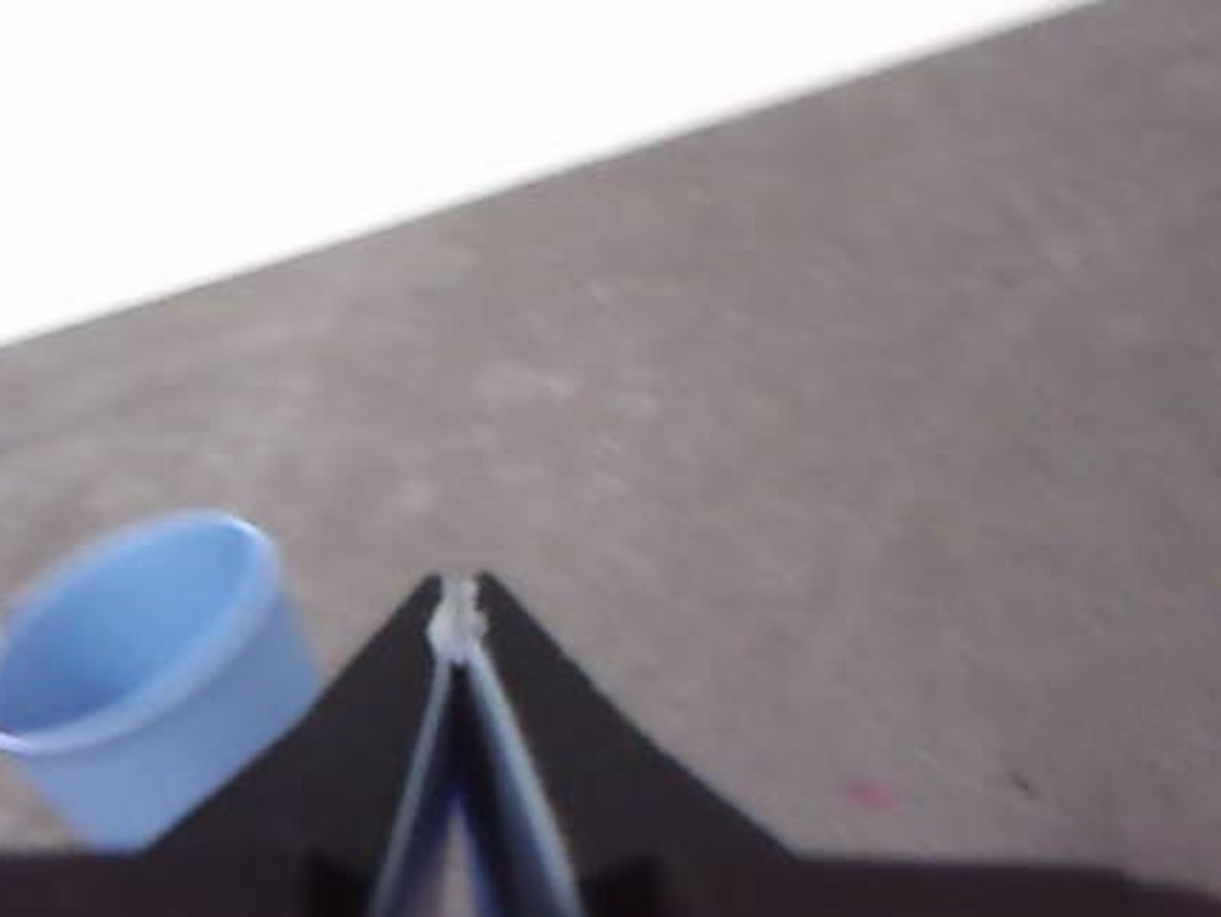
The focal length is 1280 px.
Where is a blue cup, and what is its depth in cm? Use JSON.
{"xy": [149, 662], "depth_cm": 37.2}
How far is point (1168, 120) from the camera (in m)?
0.570
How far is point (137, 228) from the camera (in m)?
0.845
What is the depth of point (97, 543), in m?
0.597
